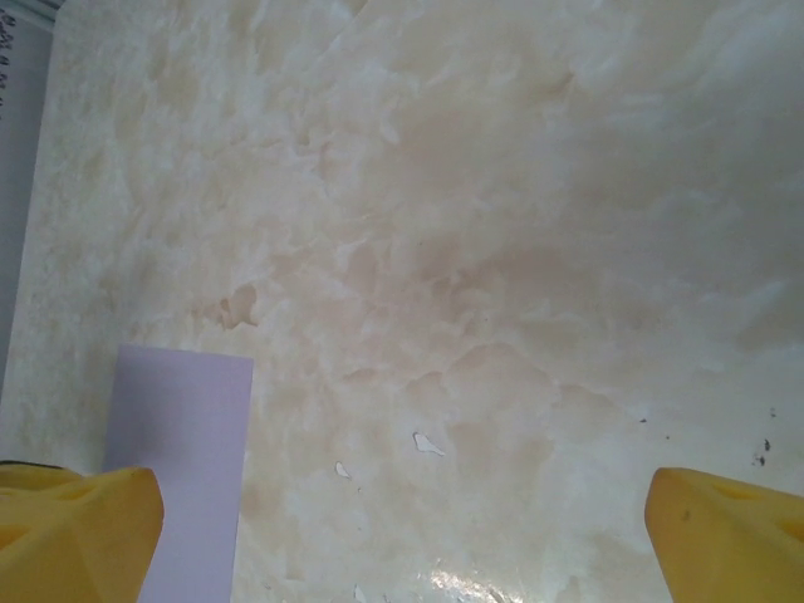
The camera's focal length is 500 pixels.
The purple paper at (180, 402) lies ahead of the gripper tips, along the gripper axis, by 21.0 cm.
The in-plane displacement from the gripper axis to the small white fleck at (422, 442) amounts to 0.8 cm to the right and 7.1 cm down.
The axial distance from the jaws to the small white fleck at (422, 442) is 9.6 cm.
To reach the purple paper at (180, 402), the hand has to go left.
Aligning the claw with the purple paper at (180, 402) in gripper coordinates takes 15.4 cm to the left and 13.6 cm down.
